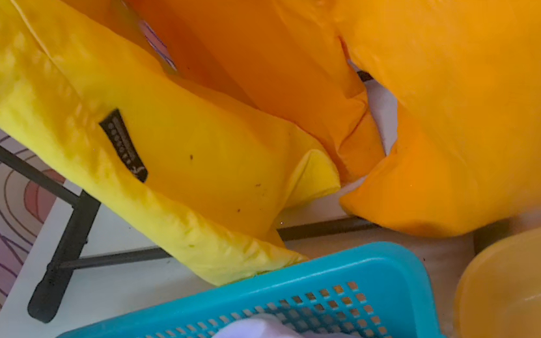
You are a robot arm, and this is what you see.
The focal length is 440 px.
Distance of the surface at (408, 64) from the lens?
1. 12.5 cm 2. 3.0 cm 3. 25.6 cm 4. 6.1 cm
3
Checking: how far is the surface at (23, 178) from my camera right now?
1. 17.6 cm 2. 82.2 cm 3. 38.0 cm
2
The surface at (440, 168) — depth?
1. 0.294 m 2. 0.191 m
1
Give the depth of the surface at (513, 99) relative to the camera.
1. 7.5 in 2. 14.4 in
1
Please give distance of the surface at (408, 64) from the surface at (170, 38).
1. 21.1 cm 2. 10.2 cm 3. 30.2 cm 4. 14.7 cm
3
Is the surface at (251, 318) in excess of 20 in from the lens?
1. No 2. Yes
1
